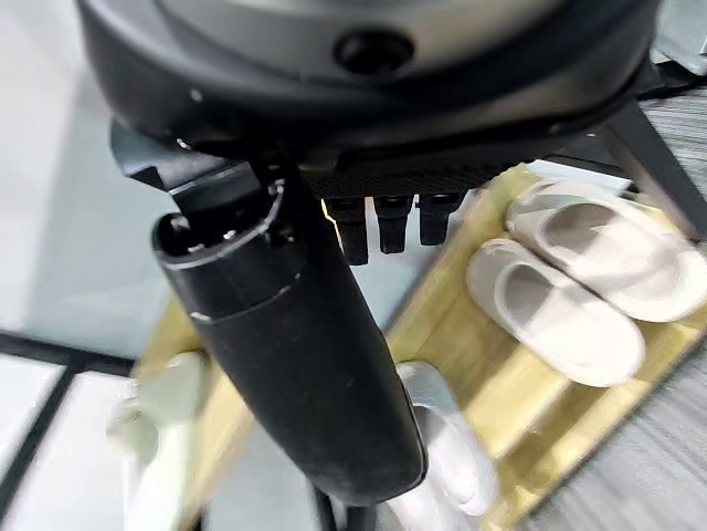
Hey, which is nearer the camera, point (678, 436) or point (603, 263)? Answer: Point (603, 263) is nearer.
How far from the camera would you say point (510, 378) is? Answer: Its depth is about 43.9 cm.
Find the distance between point (592, 507) and the camera. Answer: Maybe 52.9 cm.
Depth-wise, point (559, 505) or point (304, 251): which comes first? Answer: Should be point (304, 251).
